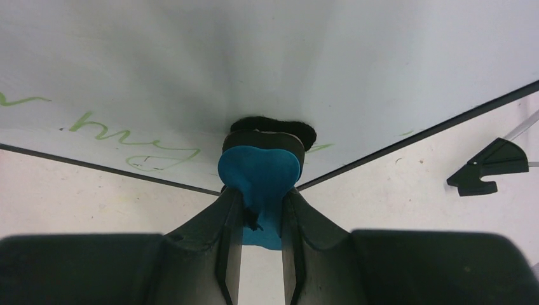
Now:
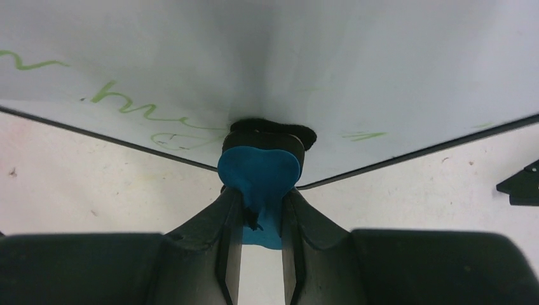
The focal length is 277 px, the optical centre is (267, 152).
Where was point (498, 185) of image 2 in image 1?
[447, 180]
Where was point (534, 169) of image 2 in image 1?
[475, 162]
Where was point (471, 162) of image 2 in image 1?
[421, 161]
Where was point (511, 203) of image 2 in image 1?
[460, 194]
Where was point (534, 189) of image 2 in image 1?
[476, 179]
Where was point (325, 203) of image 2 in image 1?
hidden
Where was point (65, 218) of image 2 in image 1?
hidden
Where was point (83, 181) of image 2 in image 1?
[57, 208]
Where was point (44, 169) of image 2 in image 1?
[16, 200]
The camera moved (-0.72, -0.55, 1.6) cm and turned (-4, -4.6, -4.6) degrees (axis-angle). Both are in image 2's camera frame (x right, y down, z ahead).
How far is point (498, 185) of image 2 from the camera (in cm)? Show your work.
Same point in image 1: (447, 180)
Lens distortion: small
Corrected for the turn = (447, 180) rotated by (4, 4.6, 4.6) degrees = (477, 178)
Disparity in x = 477 - 498 = -21 px
Pixels from centre = 477 - 267 = 210 px
Depth = (focal length * move right - pixels from centre * move ahead) / disparity = (277 * (-0.72) - 210 * 1.6) / (-21) = (-199.44 - 336) / (-21) = -535.44 / (-21) = 25.5 cm
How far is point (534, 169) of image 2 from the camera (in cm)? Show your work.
Same point in image 1: (475, 162)
Lens distortion: small
Corrected for the turn = (475, 162) rotated by (4, 4.6, 4.6) degrees = (511, 161)
Disparity in x = 511 - 534 = -23 px
Pixels from centre = 511 - 267 = 244 px
Depth = (focal length * move right - pixels from centre * move ahead) / disparity = (277 * (-0.72) - 244 * 1.6) / (-23) = (-199.44 - 390.4) / (-23) = -589.84 / (-23) = 25.6 cm
